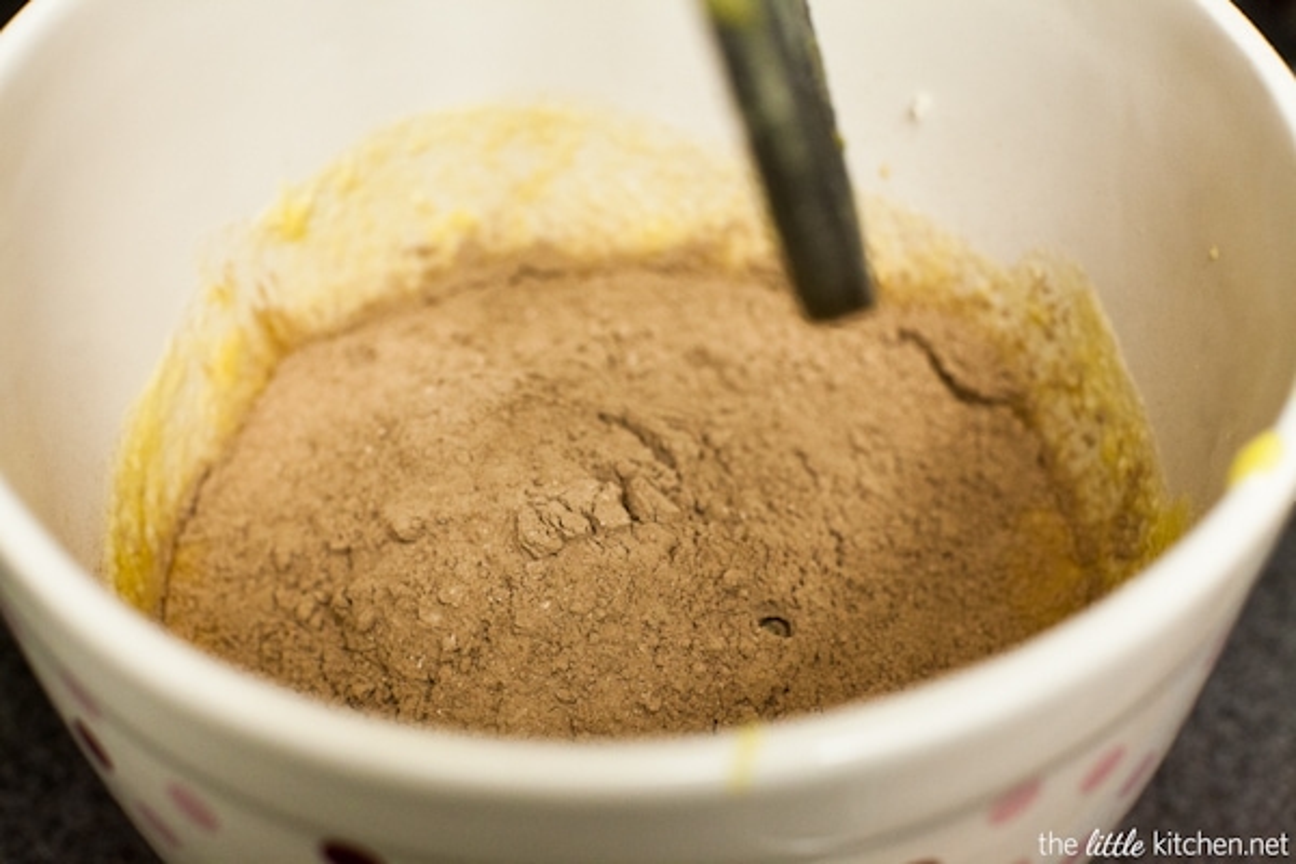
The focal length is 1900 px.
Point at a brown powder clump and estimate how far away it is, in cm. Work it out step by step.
Location: (623, 506)
Edges: (182, 525), (1057, 493)
Apparent size = √((1057 - 182)² + (525 - 493)²) = 876 px
Actual size ≈ 15.0 cm
Distance from the camera = focal length × actual size / apparent size = 1900 × 15.0 / 876 = 32.5 cm
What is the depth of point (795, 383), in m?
0.353
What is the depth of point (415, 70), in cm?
35.6
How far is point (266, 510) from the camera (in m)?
0.332
